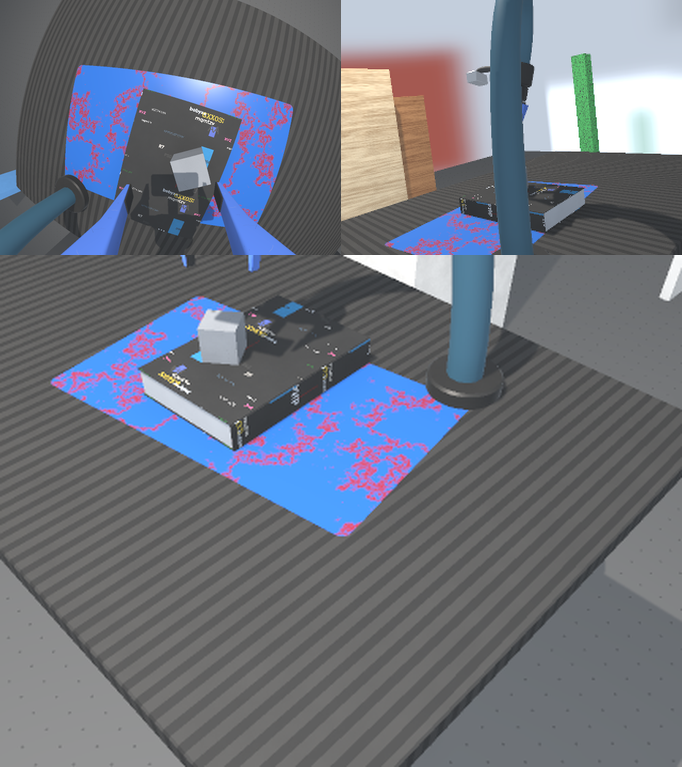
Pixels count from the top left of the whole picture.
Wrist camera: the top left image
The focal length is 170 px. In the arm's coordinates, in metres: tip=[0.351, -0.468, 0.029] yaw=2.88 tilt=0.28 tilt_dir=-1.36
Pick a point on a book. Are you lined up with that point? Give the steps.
Book: pixel (154, 152)
Going straight down, the gripper lands at: (179, 167)
Error right in the image ≈ -0.042 m
Error up in the image ≈ 0.009 m
Image right, in the arm's axes = (cos(yaw), sin(yaw)) = (cos(2.88), sin(2.88)) = (-0.966, 0.259)
Image up, in the arm's axes = (-sin(yaw), cos(yaw)) = (-0.259, -0.966)
Move = error right · image right + error up · image up = -0.042 · (-0.966, 0.259) + 0.009 · (-0.259, -0.966) = (0.038, -0.020) m
New position = tip + move = (0.351, -0.468) + (0.038, -0.020) = (0.389, -0.488) m
Length of the move = √(0.038² + (-0.020)²) = 0.043 m
Lined up (within 0.02 m)? 0.043 ≥ 0.02, so no
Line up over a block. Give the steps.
Block: pixel (190, 169)
Going straight down, the gripper lands at: (179, 167)
Error right in the image ≈ 0.013 m
Error up in the image ≈ -0.004 m
Image right, in the arm's axes = (cos(yaw), sin(yaw)) = (cos(2.88), sin(2.88)) = (-0.966, 0.259)
Image up, in the arm's axes = (-sin(yaw), cos(yaw)) = (-0.259, -0.966)
Move = error right · image right + error up · image up = 0.013 · (-0.966, 0.259) + (-0.004) · (-0.259, -0.966) = (-0.012, 0.007) m
New position = tip + move = (0.351, -0.468) + (-0.012, 0.007) = (0.339, -0.461) m
Length of the move = √((-0.012)² + 0.007²) = 0.014 m
Lined up already (within 0.02 m)? 0.014 < 0.02, so yes
